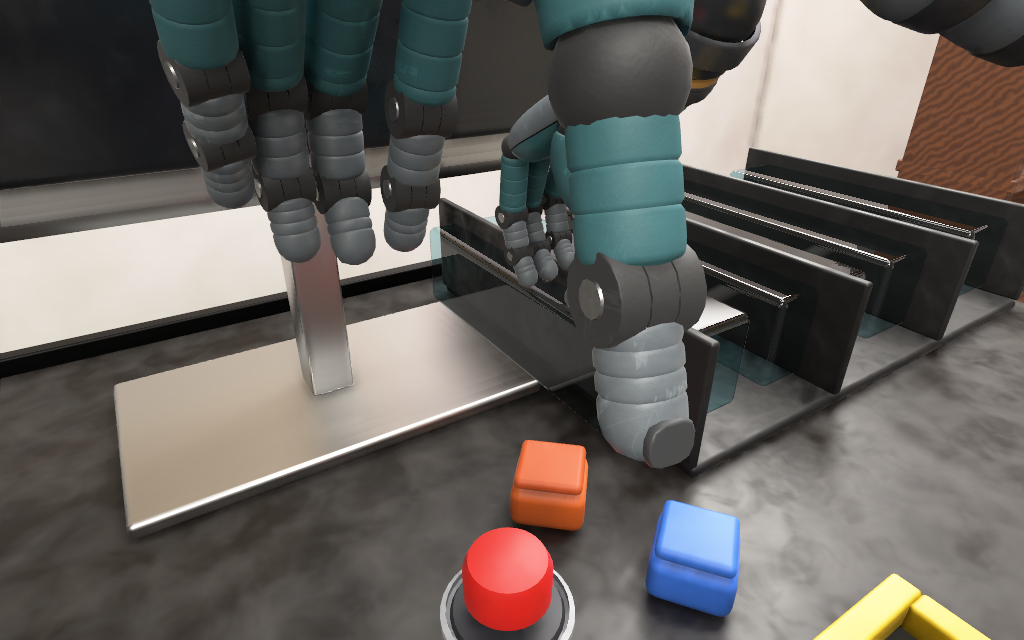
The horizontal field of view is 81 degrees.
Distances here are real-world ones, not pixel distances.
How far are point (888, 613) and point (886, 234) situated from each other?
0.490 m

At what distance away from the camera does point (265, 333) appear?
71.1 cm

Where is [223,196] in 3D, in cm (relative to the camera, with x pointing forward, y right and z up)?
(15.7, -7.5, 3.2)

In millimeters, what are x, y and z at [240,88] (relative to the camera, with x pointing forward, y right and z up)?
(135, -61, 52)

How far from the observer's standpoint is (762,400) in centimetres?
57.4

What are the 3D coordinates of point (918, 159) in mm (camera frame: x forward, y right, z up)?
(1479, 998, 394)

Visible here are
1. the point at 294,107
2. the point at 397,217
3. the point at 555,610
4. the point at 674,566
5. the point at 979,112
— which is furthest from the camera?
the point at 979,112

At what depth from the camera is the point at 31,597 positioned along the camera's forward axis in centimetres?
39.3

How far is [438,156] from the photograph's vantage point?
6.90 inches

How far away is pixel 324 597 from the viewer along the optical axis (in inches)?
15.51

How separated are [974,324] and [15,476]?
996mm

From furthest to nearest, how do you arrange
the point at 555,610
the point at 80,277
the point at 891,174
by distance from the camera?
the point at 891,174 → the point at 80,277 → the point at 555,610

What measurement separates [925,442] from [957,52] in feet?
4.132

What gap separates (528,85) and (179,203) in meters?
0.304

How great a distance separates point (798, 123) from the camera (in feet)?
9.104

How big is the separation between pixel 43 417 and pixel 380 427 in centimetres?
32.5

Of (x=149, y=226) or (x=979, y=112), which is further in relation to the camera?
(x=149, y=226)

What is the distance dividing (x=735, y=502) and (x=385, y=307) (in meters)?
0.481

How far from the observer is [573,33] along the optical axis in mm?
89

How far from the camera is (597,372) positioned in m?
0.104

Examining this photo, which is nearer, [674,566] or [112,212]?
[674,566]

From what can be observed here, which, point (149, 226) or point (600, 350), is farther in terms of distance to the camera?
point (149, 226)

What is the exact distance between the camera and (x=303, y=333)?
538 millimetres
